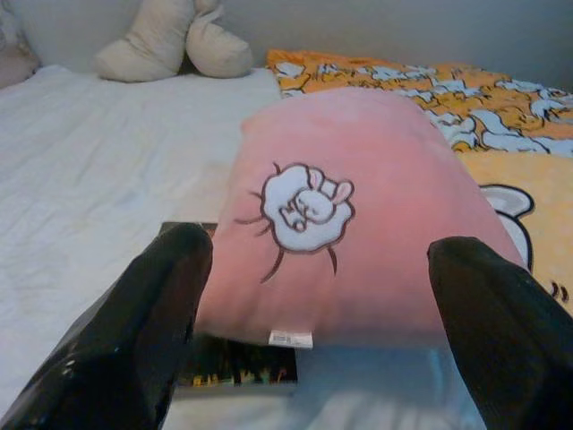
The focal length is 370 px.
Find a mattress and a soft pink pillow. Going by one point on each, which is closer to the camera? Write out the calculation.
Mattress: at (106, 160), depth ≈ 60.4 cm
Soft pink pillow: at (353, 159), depth ≈ 31.0 cm
Depths: 31.0 < 60.4
Closer: soft pink pillow
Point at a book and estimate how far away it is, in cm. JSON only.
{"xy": [221, 366], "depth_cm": 28.7}
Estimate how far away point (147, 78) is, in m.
1.04
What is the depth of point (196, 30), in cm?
105.9
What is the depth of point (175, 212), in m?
0.48
